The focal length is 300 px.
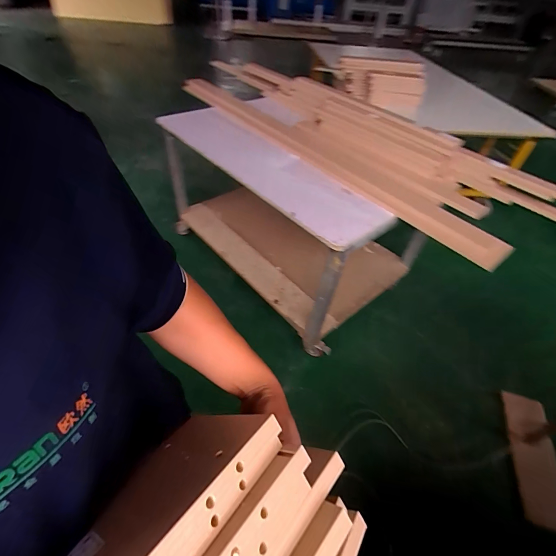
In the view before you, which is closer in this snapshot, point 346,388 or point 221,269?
point 346,388

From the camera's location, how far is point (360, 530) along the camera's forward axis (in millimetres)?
287

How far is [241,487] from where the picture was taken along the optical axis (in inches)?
9.88

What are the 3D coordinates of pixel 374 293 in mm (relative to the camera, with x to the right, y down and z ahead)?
(478, 75, 1507)

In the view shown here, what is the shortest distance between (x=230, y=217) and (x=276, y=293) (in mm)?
630

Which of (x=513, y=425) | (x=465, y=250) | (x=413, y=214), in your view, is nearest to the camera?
(x=465, y=250)

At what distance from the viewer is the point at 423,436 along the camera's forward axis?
1.173m

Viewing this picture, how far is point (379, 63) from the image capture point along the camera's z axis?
1861 millimetres

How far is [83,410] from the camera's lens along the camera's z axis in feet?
0.637

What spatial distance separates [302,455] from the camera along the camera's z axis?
0.276 m

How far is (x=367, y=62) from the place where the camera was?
1.885 m

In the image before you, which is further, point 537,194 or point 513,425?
point 513,425

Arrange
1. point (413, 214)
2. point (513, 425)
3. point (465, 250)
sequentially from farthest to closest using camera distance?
point (513, 425)
point (413, 214)
point (465, 250)

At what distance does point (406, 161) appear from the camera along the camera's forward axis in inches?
48.15

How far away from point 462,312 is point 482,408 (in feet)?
1.532

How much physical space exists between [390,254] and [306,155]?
0.728 meters

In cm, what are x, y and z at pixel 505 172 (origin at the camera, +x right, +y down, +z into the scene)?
(85.9, -39.9, 115.1)

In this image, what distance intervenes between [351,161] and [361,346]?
33.20 inches

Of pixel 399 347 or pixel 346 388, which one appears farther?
pixel 399 347

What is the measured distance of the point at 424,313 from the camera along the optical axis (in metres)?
1.561

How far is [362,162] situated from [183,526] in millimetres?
1344

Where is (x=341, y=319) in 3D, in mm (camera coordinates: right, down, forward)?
(288, 189, 1375)

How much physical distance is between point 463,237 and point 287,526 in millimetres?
951
